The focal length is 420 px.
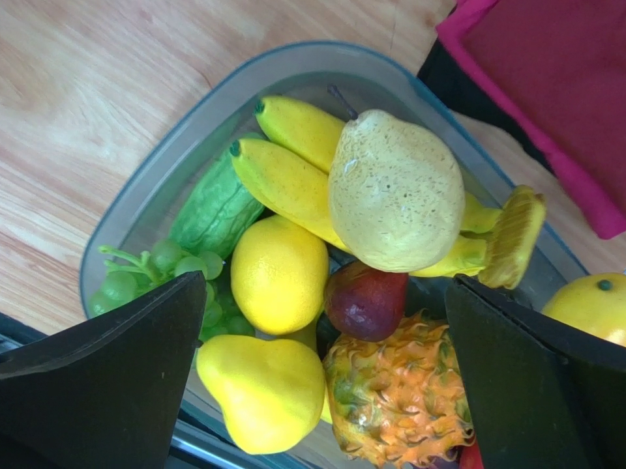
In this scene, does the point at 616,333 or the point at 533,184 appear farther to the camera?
the point at 533,184

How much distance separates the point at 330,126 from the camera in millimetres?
239

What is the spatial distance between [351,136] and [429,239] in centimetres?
6.3

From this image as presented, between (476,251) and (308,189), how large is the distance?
102 millimetres

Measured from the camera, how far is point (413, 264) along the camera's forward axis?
0.699 ft

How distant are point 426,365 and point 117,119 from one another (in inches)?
10.32

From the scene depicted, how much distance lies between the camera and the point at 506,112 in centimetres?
27.9

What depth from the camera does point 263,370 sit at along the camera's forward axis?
0.256 meters

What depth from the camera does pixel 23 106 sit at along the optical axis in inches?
11.23

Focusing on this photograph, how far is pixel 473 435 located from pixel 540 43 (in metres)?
0.250

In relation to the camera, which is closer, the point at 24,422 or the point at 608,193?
the point at 24,422

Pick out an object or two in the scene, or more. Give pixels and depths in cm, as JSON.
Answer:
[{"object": "grey tray", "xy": [143, 200], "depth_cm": 23.6}, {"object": "pale pear", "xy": [394, 190], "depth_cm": 19.7}, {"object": "bananas", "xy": [289, 180], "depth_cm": 23.9}]

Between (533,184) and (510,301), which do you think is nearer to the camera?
(510,301)

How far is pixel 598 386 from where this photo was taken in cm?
6.4

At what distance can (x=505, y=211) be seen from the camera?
0.216 m

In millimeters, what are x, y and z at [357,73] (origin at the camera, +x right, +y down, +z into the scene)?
(23, -82, 213)

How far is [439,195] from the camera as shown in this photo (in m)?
0.198

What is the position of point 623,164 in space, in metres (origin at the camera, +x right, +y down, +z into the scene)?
(0.205, -0.046, 0.269)
